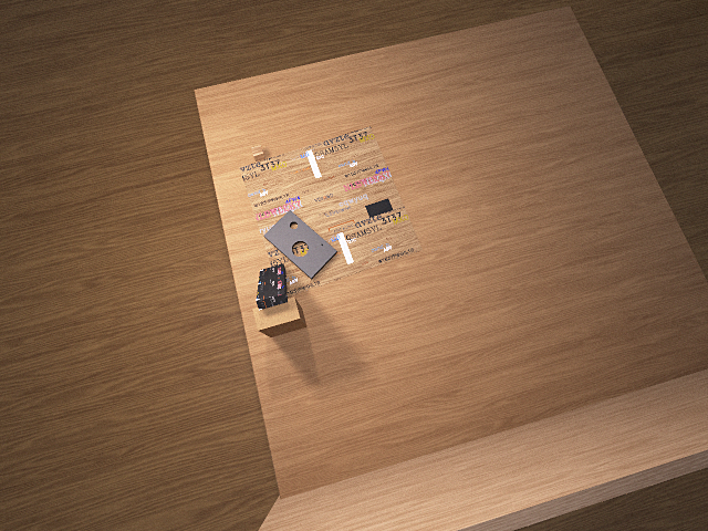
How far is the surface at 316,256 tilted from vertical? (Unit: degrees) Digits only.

90

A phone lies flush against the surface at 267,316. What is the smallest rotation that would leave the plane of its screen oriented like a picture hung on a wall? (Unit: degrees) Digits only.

90

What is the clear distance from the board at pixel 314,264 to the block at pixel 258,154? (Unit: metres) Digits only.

0.18

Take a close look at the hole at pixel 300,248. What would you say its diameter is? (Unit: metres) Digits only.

0.05

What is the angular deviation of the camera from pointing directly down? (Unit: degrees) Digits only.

15

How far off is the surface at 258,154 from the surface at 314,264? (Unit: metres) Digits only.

0.36

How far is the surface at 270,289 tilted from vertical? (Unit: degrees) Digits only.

34

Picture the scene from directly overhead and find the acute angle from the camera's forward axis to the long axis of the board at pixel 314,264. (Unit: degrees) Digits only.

50

